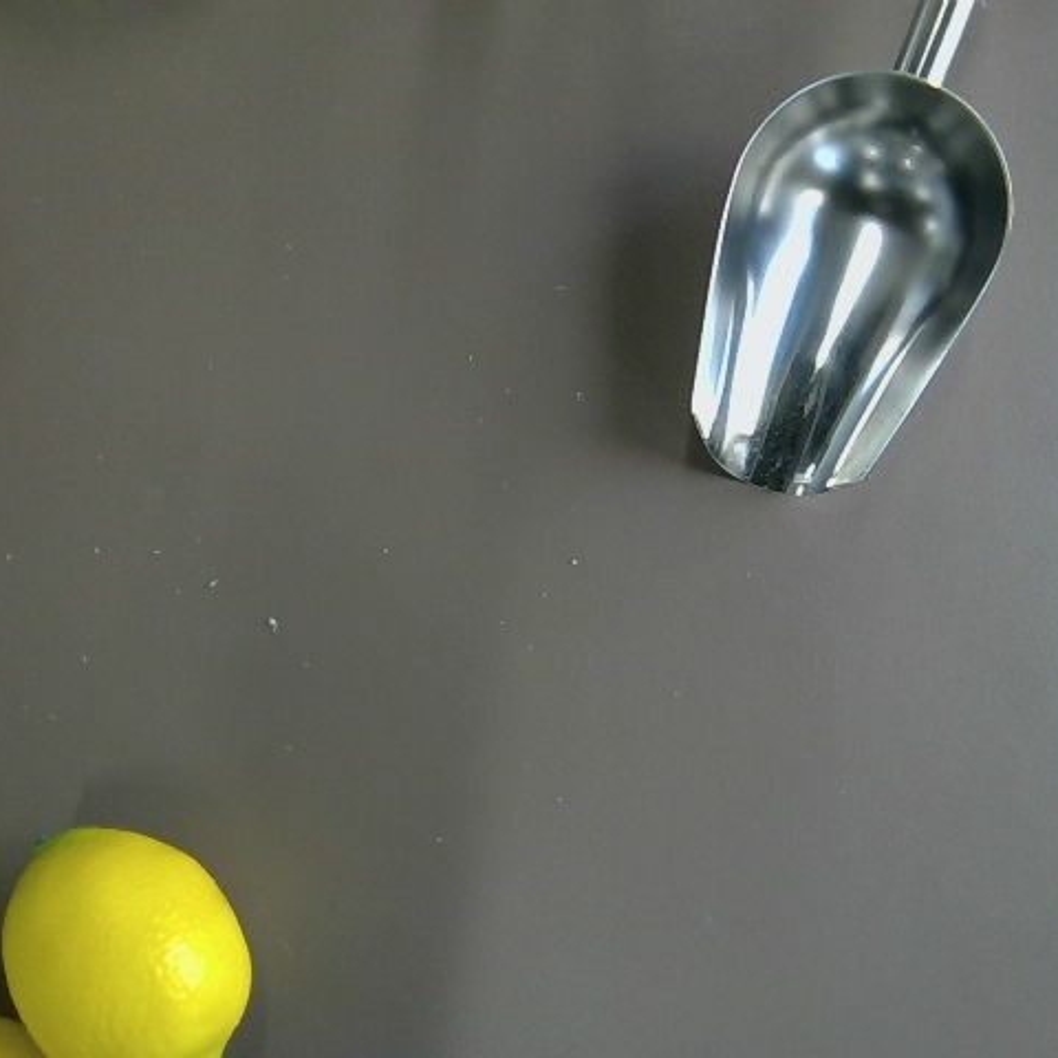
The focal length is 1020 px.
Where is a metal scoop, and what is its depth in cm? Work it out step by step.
Location: (867, 221)
Endpoints: (725, 208), (990, 274)
Size in pixels = √((990 - 725)² + (274 - 208)²) = 273 px
Real size ≈ 9.6 cm
Distance = focal length · real size / size in pixels = 1020 · 9.6 / 273 = 35.9 cm
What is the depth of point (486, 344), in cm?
38.8
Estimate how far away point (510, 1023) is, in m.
0.364
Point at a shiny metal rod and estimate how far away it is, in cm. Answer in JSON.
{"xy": [929, 65], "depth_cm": 35.7}
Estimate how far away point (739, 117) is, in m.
0.399
